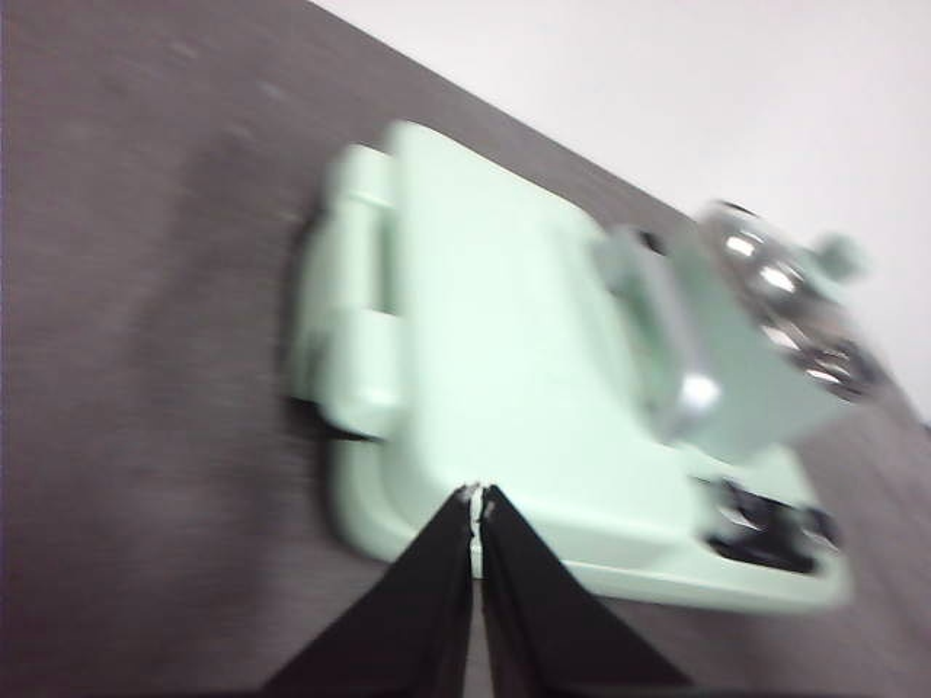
Exercise: find the lateral displacement from the fingertips to the lid. Report lengths in m. Reply in plain English.
Measured sideways from the fingers, the position of the lid is 0.187 meters to the right.
What distance separates the lid from the camera (m)? Reply in plain English.
The estimated depth of the lid from the camera is 0.401 meters.
